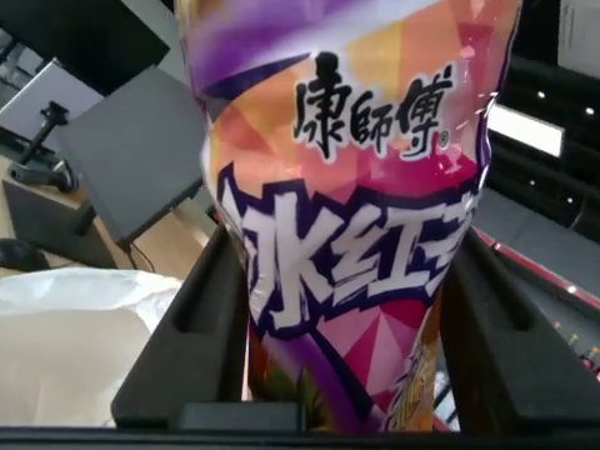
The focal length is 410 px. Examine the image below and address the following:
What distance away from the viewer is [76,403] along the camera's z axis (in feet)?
1.408

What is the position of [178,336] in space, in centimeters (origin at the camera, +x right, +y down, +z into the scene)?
(-2.3, 2.1, 7.9)

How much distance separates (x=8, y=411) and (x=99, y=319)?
10.8cm

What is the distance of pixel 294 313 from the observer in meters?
0.078

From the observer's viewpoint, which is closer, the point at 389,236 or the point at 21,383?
the point at 389,236

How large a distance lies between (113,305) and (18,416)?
0.124 meters

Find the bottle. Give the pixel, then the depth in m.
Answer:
(356, 214), 0.067 m

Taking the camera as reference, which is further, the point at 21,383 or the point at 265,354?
the point at 21,383

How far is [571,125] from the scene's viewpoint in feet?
11.086

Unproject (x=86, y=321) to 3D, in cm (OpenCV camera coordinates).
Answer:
(-22.3, 10.1, 43.4)

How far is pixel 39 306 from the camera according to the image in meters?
0.385

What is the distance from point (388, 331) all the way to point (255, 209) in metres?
0.036

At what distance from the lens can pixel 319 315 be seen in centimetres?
7.8

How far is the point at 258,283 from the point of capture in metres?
0.078

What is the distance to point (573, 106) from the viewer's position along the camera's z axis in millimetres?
3165

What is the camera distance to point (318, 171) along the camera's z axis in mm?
65

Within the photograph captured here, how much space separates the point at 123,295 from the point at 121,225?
8.48 inches

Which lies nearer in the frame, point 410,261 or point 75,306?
point 410,261
